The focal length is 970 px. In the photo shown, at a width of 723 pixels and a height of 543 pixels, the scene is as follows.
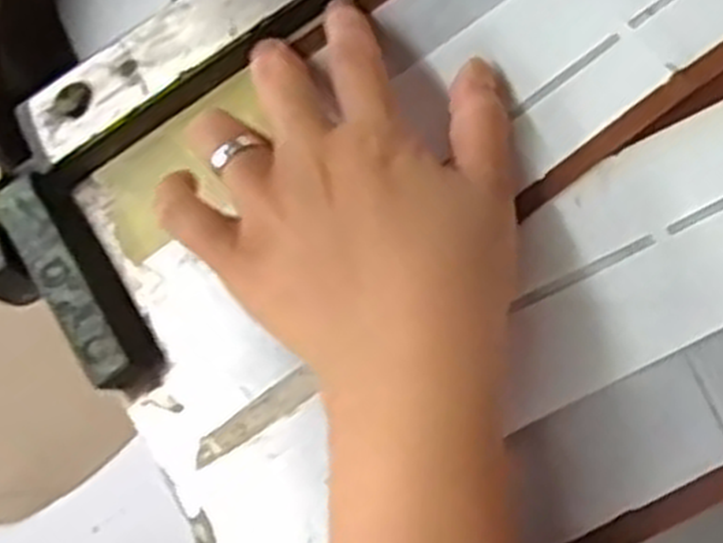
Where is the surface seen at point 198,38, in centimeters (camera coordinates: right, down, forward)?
(-5.4, -8.3, 36.6)

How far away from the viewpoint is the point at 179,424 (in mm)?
355

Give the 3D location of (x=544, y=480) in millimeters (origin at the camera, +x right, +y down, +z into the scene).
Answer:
(58, 66, 308)

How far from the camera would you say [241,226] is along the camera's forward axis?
31.7 cm

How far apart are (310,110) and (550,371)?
0.11 meters

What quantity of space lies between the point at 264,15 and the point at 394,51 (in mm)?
48

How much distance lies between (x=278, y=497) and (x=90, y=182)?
13.4 centimetres

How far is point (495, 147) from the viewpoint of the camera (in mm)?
318

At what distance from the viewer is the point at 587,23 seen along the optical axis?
0.33 metres

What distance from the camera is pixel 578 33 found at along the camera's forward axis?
33.3 cm

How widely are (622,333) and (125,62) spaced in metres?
0.20

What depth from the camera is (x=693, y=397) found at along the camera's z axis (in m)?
0.30

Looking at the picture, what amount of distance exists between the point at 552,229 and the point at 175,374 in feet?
0.45

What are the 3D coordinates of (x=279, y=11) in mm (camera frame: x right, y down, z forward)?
(-27, -94, 364)

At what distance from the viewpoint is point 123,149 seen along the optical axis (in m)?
0.39

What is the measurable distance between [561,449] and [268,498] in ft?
0.32

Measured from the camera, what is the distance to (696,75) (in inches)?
12.28

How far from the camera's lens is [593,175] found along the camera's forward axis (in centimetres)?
32.0
